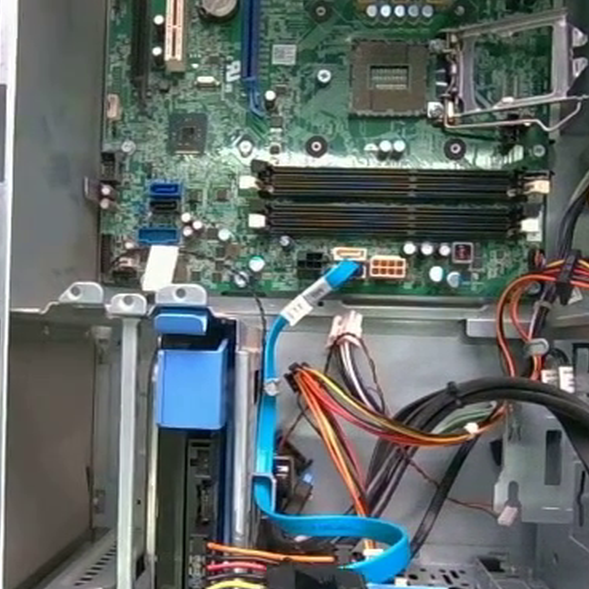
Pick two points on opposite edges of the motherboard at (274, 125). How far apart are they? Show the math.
True span: about 24.5 cm
Opposite edges: (104, 123), (546, 130)
Apparent span = sqrt((546 - 104)^2 + (130 - 123)^2) = 442 px
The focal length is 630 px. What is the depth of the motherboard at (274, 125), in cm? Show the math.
Depth = focal length * true span / apparent span = 630 * 24.5 / 442 = 34.9 cm
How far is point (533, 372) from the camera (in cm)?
32.0
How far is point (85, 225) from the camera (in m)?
0.34
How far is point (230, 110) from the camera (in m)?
0.35
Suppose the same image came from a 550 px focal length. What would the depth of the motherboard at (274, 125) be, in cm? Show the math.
Depth = focal length * true span / apparent span = 550 * 24.5 / 442 = 30.5 cm
